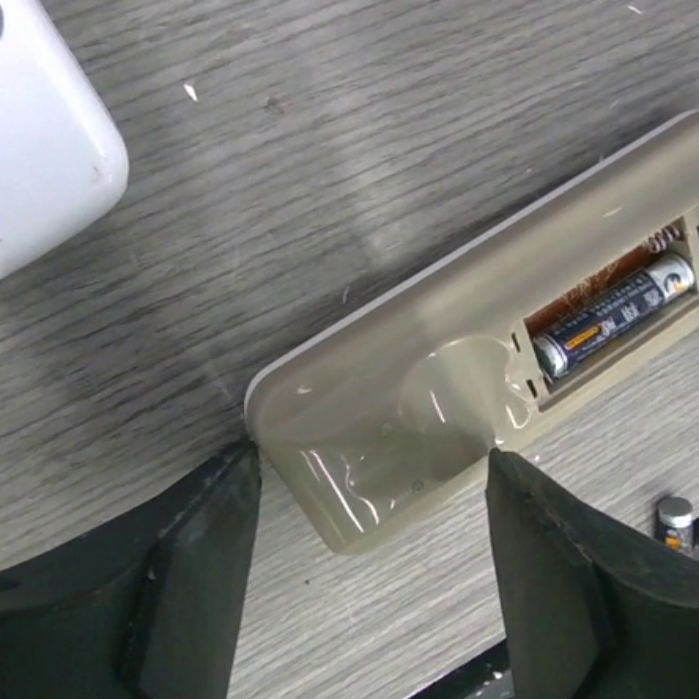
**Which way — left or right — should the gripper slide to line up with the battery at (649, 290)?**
right

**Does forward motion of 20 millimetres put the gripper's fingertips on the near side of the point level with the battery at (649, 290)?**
yes

